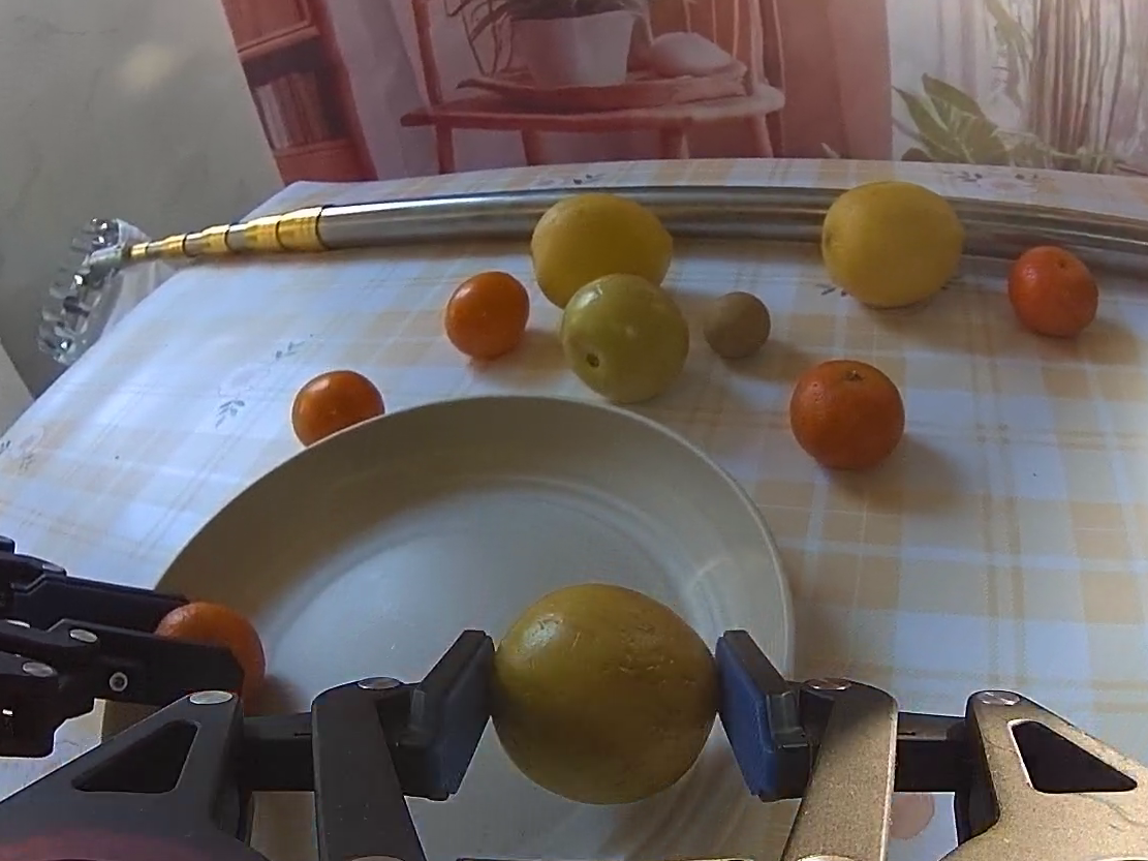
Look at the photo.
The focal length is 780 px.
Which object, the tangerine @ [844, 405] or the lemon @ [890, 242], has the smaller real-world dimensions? the tangerine
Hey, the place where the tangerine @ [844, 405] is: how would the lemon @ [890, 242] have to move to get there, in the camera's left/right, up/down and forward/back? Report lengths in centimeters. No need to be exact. 4 centimeters to the left, 7 centimeters down, 5 centimeters back
